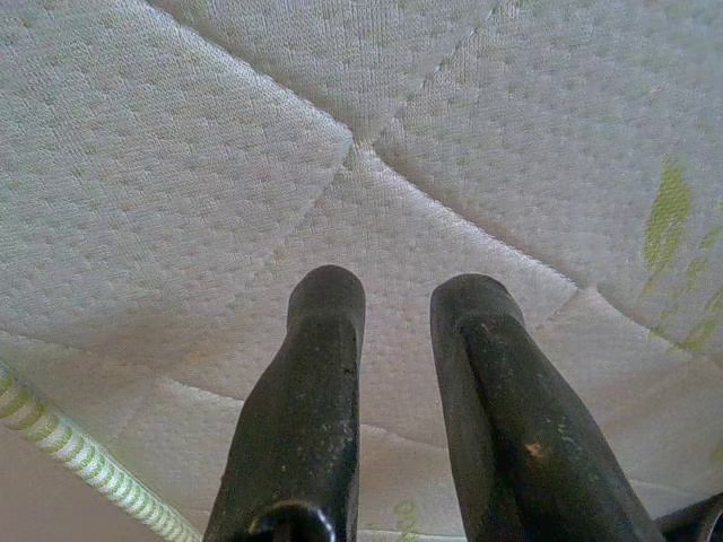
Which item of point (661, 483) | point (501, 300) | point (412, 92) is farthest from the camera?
point (661, 483)

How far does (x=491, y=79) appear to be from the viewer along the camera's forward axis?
0.354ft

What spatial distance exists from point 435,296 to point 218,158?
59mm

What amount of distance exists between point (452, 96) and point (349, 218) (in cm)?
4.1

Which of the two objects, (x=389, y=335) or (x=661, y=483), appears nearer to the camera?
(x=389, y=335)

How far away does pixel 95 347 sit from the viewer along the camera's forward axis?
136mm

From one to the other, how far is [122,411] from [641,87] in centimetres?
18.7

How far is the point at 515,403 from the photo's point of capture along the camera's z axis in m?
0.060

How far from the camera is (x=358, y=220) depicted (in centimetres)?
12.7

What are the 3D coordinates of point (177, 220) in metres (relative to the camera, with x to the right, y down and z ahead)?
(-0.047, -0.012, 0.115)

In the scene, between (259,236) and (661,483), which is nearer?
(259,236)

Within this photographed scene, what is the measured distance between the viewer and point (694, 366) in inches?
8.87

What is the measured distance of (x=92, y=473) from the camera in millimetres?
178

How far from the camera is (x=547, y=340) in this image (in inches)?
7.12

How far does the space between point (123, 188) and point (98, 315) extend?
4.3cm

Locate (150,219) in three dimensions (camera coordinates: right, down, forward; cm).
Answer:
(-5.4, -1.2, 11.4)

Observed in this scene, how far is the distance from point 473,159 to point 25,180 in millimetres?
106

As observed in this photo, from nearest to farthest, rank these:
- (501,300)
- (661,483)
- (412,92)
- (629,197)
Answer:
(501,300) → (412,92) → (629,197) → (661,483)

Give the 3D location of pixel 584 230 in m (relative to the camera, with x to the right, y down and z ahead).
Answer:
(0.069, -0.012, 0.146)

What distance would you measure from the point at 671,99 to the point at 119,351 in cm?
17.2

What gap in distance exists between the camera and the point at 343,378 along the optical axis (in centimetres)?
6.4

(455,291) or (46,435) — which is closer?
(455,291)

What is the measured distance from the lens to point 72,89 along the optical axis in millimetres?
92
